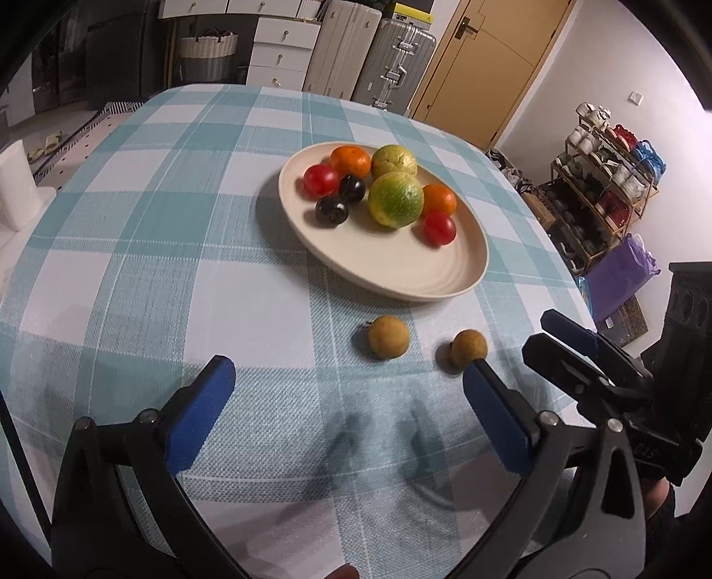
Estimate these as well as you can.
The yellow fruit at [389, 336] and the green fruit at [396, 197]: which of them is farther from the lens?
The green fruit is the more distant one.
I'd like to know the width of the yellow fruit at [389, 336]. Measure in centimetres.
2.8 centimetres or so.
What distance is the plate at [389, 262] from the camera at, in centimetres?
The camera is 24.7 centimetres from the plate at [389, 262].
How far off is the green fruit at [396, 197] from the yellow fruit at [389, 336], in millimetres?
Approximately 128 millimetres.
